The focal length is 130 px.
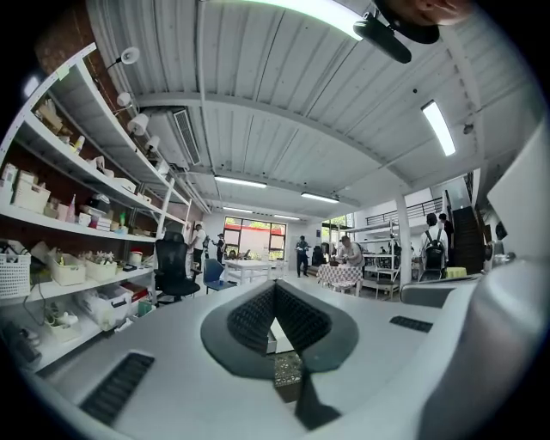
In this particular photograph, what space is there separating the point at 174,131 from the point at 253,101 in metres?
1.294

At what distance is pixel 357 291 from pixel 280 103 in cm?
389.5

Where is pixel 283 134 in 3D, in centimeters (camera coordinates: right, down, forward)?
(16.4, -143.6, 198.0)

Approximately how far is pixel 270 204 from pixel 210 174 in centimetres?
281.7

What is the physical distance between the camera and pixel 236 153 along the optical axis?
2511 millimetres

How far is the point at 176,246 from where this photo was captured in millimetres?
1726

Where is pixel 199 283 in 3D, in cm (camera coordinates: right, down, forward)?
(-193.2, 170.3, 291.3)

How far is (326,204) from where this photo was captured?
4.701m

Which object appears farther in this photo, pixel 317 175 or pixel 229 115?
pixel 317 175

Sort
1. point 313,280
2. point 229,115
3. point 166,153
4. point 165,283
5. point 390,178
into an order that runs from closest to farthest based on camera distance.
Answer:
point 165,283
point 229,115
point 166,153
point 390,178
point 313,280

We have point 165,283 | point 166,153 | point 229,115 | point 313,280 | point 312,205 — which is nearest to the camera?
point 165,283

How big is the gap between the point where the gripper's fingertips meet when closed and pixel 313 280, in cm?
512.3

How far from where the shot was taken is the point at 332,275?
2702 mm

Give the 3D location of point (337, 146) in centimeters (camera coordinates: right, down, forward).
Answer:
(117.6, -133.0, 206.8)

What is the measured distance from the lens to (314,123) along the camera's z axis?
1589 mm

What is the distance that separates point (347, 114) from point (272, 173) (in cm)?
207.5

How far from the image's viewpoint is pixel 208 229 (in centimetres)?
540.9

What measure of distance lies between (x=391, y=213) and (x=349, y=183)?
5.353 metres

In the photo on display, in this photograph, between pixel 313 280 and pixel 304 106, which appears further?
pixel 313 280

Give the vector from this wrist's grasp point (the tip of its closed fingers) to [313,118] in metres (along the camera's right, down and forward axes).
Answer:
(0.577, -1.535, 1.473)

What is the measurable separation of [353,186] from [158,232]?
4.446 metres

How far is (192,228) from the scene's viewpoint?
5019mm

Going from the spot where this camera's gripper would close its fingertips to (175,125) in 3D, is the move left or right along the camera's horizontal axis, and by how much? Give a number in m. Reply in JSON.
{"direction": "left", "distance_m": 1.468}

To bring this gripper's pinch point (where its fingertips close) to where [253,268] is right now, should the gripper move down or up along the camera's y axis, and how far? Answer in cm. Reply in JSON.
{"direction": "down", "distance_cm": 84.2}

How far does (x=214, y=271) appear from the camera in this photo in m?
2.031

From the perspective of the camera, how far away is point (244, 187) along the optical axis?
403.4 cm

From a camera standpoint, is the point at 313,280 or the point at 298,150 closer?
the point at 298,150
